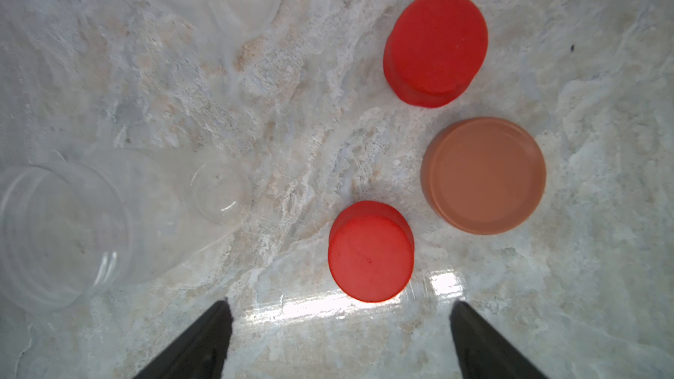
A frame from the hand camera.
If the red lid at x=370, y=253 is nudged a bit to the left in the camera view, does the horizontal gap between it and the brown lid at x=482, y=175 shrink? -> no
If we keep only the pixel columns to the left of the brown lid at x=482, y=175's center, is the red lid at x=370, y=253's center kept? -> yes
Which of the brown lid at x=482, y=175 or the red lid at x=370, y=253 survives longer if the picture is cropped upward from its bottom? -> the brown lid
